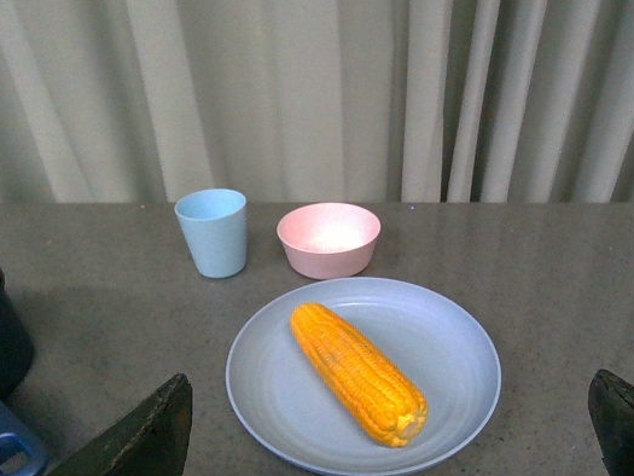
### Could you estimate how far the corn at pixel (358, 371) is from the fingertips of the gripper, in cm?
~26.9 cm.

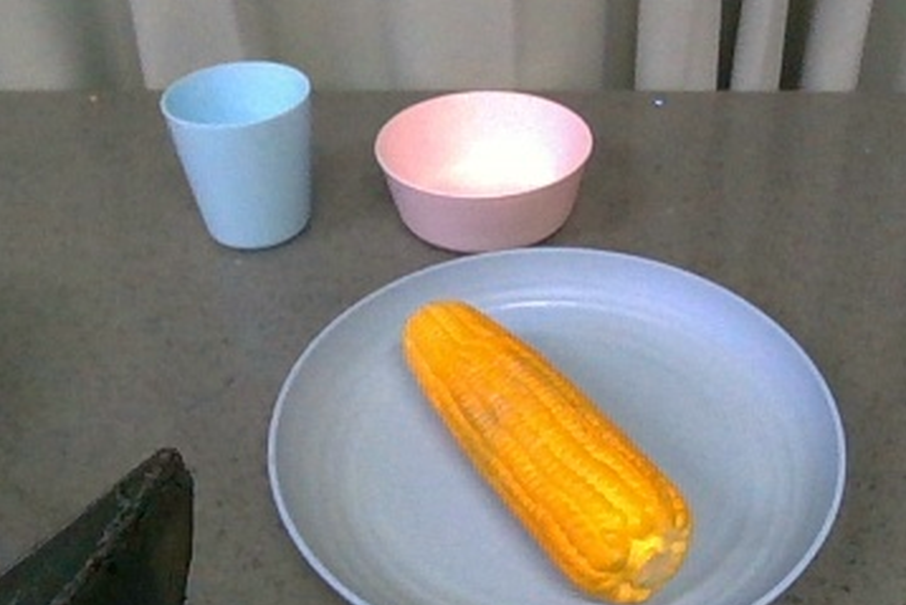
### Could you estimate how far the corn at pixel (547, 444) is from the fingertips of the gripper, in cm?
~26.9 cm.

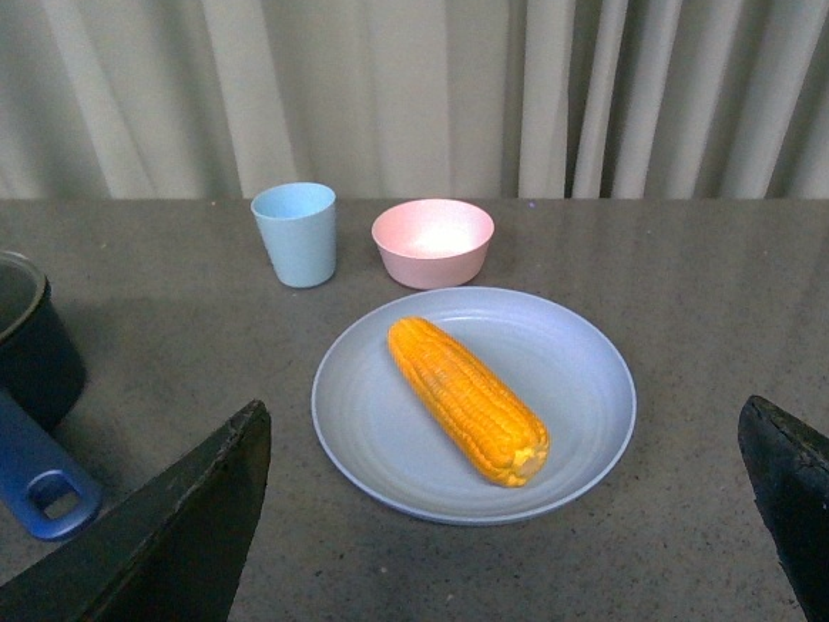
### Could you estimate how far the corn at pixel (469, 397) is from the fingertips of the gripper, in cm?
~26.9 cm.

